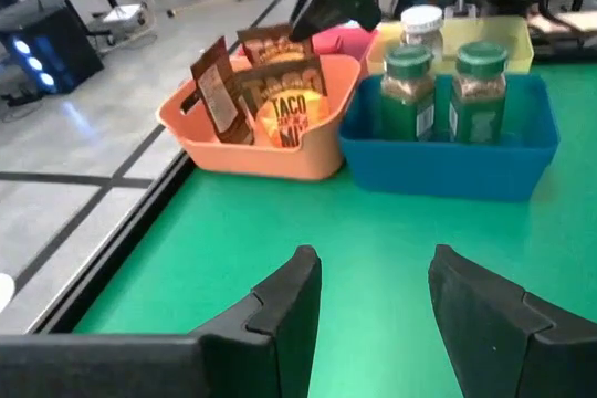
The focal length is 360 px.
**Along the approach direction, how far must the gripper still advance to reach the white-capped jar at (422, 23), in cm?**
33.8

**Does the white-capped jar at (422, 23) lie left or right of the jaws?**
right

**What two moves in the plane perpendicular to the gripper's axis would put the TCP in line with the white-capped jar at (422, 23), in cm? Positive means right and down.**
7.9, -10.7

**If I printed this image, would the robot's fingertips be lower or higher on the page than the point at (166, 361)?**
higher

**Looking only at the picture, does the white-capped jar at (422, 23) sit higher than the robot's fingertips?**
yes

